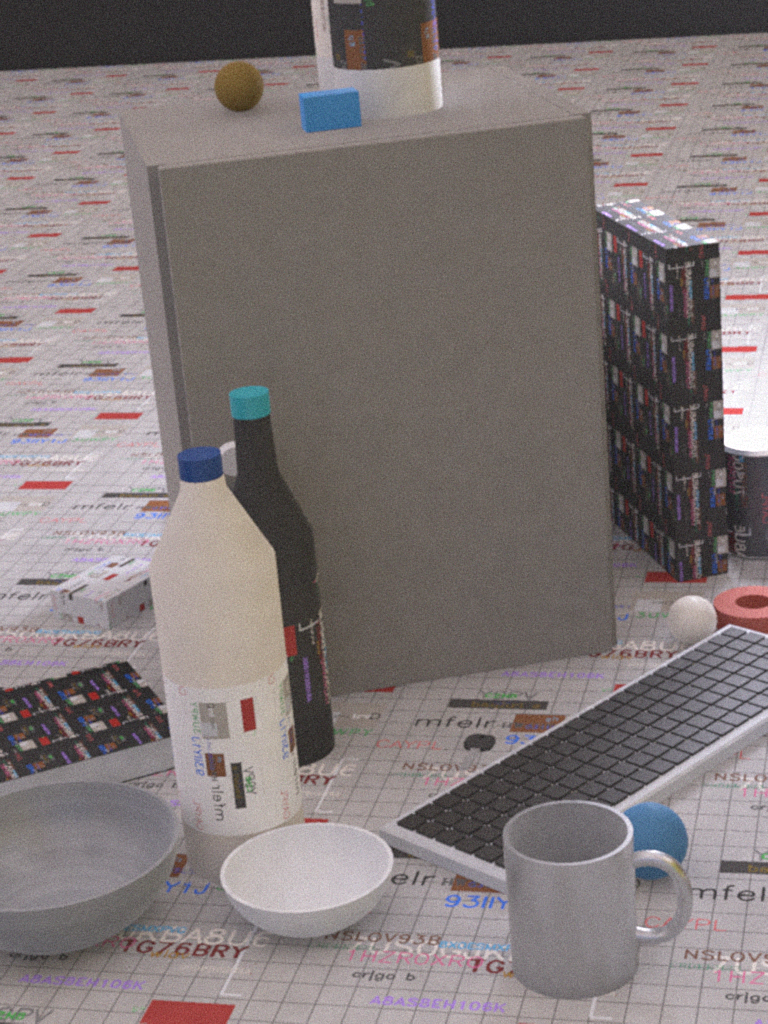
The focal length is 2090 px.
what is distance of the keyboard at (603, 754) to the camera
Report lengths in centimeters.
160 cm
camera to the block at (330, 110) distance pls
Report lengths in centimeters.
167 cm
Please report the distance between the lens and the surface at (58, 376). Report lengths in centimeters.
274 cm
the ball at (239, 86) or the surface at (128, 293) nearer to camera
the ball at (239, 86)
